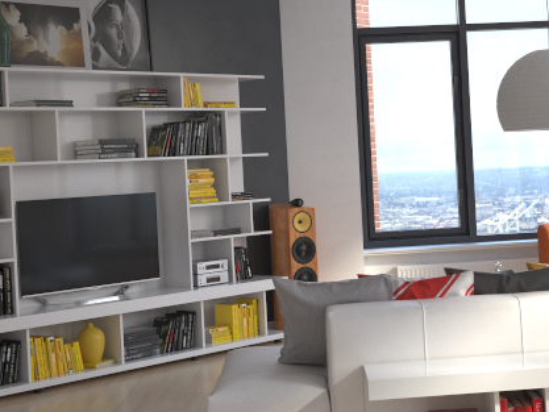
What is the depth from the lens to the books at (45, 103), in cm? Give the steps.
Edge pixels: (11, 103), (73, 103)
Actual size parallel to the image plane ≈ 41.0 cm
Size in the image = 73 - 11 = 62 px
Focal length ≈ 1170 px
Distance = focal length · actual size / size in the image = 1170 · 41.0 / 62 = 773.7 cm
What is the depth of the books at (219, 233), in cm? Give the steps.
Edge pixels: (190, 234), (241, 230)
Actual size parallel to the image plane ≈ 39.0 cm
Size in the image = √((241 - 190)² + (234 - 230)²) = 51 px
Distance = focal length · actual size / size in the image = 1170 · 39.0 / 51 = 894.7 cm
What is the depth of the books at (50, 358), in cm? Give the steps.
Edge pixels: (49, 337), (50, 377)
Actual size parallel to the image plane ≈ 26.0 cm
Size in the image = √((50 - 49)² + (377 - 337)²) = 40 px
Distance = focal length · actual size / size in the image = 1170 · 26.0 / 40 = 760.5 cm
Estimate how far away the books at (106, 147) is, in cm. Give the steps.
Edge pixels: (74, 149), (138, 148)
Actual size parallel to the image plane ≈ 43.8 cm
Size in the image = √((138 - 74)² + (149 - 148)²) = 64 px
Distance = focal length · actual size / size in the image = 1170 · 43.8 / 64 = 800.7 cm
